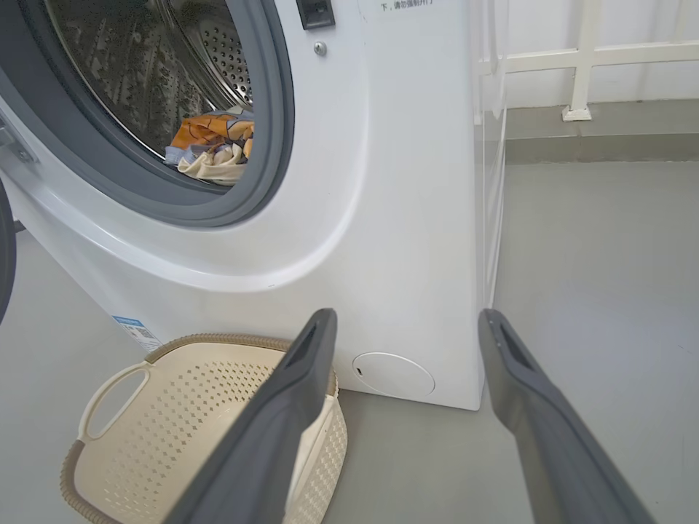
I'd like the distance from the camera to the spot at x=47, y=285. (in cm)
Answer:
I'd say 102 centimeters.
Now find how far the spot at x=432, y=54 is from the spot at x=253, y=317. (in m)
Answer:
That's roughly 0.35 meters.
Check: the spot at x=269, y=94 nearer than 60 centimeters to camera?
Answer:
yes
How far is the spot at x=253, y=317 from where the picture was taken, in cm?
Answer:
I'd estimate 44 centimeters.
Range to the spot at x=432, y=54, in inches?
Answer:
That's 8 inches.
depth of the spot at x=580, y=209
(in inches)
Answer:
Roughly 27 inches from the viewpoint.
